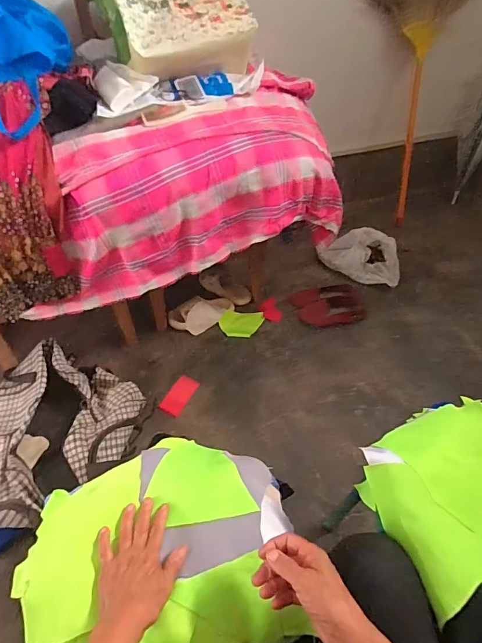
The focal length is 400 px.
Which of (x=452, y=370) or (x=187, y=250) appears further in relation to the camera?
(x=452, y=370)

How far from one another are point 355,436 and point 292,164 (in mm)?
732

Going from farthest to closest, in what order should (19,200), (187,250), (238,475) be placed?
(187,250), (19,200), (238,475)

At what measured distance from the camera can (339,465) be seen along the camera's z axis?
1034 mm

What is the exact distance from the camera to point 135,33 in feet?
2.953

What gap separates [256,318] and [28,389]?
74.5cm

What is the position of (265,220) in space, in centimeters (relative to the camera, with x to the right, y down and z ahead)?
(6.5, -26.3, 103.7)

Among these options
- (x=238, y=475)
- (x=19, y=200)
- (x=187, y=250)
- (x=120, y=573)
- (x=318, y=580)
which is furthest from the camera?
(x=187, y=250)

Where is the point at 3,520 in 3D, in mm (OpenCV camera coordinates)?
(-516, 432, 868)

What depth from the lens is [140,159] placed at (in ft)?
2.879

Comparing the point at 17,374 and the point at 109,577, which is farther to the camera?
the point at 17,374

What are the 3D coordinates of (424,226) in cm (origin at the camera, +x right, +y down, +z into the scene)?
(98.6, -51.2, 215.5)

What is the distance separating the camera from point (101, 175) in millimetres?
870

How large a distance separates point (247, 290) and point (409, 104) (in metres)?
1.016

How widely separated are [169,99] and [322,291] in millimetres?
787

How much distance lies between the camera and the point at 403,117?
1665 mm

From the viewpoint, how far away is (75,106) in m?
0.892

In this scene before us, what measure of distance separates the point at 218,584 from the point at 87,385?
72.5 cm

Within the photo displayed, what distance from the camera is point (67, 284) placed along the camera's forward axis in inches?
40.80

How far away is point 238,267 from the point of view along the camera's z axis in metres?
1.481

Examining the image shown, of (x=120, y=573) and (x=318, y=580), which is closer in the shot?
(x=318, y=580)

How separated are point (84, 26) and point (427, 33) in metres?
1.186

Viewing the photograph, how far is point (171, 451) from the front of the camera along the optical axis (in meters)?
0.673
